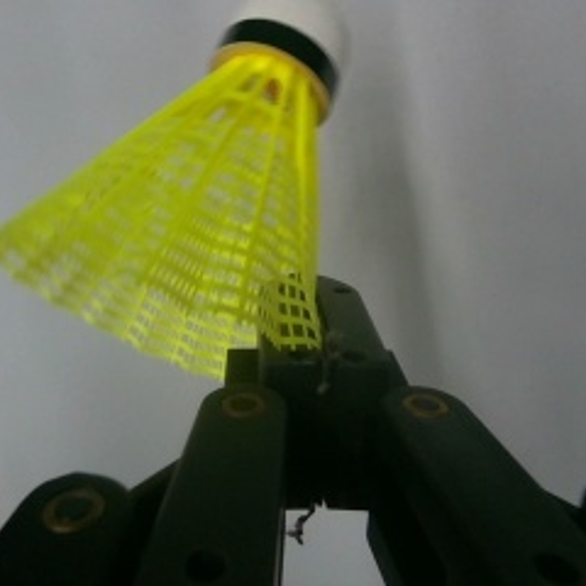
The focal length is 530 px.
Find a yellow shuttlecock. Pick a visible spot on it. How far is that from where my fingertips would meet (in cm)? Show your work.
Where the fingertips would meet: pixel (292, 323), depth: about 11.2 cm
Yellow shuttlecock: pixel (162, 245), depth: about 8.6 cm
Forward = object depth - fingertip depth = 8.6 - 11.2 = -2.6 cm
Right of the fingertips: about -2.3 cm
Down from the fingertips: about -1.4 cm
Total distance = sqrt(forward^2 + right^2 + down^2) = sqrt((-2.6)^2 + (-2.3)^2 + (-1.4)^2) = 3.7 cm
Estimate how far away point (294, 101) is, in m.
0.08
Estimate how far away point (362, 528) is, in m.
0.18
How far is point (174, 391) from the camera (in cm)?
19.3
